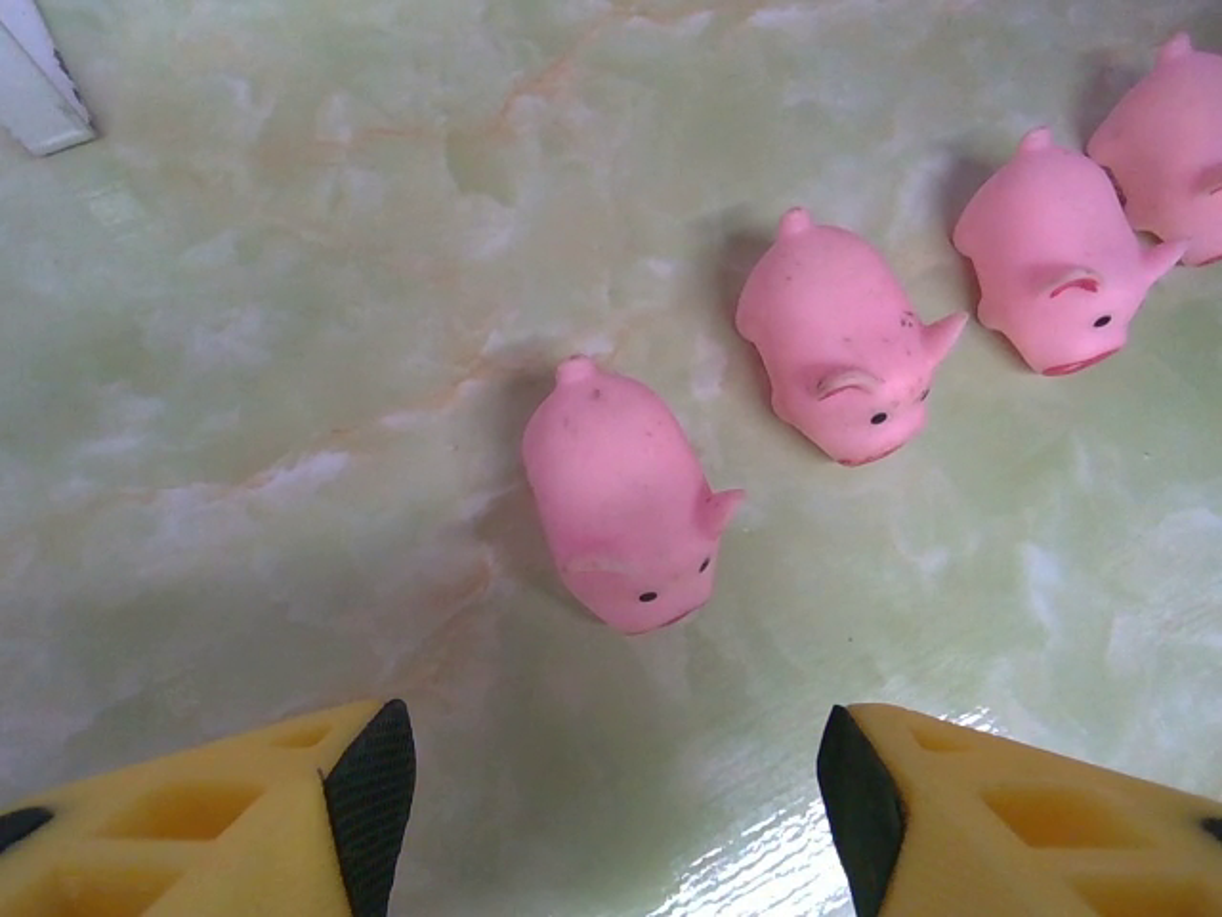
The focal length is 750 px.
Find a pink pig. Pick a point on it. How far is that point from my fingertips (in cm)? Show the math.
Where the fingertips would meet: at (619, 692), depth ~ 9.5 cm
Pink pig: at (631, 511), depth ~ 12.4 cm
Ahead = object depth - fingertip depth = 12.4 - 9.5 = 2.9 cm
Right of the fingertips ~ 0.2 cm
Down from the fingertips ~ -2.1 cm
Total distance = sqrt(ahead**2 + right**2 + down**2) = sqrt(2.9**2 + 0.2**2 + (-2.1)**2) = 3.6 cm
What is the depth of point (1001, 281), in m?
0.16
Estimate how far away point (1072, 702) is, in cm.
15.6
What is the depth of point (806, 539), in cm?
15.4
